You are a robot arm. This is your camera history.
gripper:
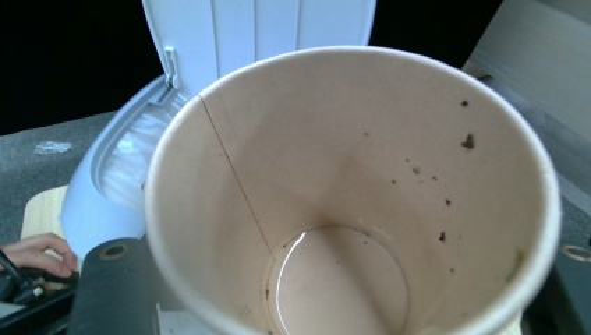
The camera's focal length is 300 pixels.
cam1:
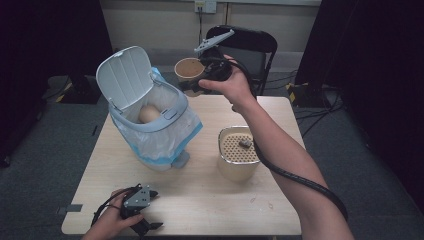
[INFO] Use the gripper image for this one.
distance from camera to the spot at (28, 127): 123.9 cm
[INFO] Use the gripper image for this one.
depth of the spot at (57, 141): 141.5 cm
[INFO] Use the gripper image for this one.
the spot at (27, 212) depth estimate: 45.2 cm
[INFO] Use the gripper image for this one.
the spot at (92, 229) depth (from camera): 16.8 cm
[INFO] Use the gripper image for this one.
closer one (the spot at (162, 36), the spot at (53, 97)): the spot at (162, 36)
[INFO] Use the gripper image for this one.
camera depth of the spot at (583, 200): 128.5 cm
